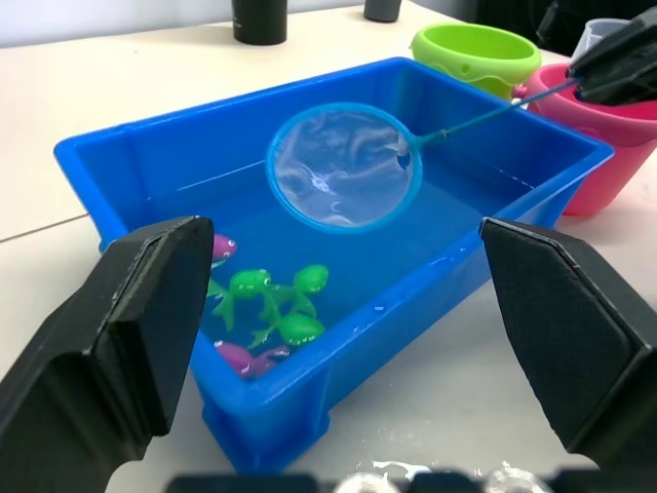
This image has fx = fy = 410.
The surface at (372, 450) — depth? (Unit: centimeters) 18.7 cm
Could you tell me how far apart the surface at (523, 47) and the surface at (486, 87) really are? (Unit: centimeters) 9.9 cm
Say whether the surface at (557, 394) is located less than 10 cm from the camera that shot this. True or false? true
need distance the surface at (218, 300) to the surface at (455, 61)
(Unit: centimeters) 29.3 cm
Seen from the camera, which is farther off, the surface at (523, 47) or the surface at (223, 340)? the surface at (523, 47)
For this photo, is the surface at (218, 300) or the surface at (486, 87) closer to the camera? the surface at (218, 300)
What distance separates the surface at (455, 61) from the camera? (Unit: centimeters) 35.7 cm
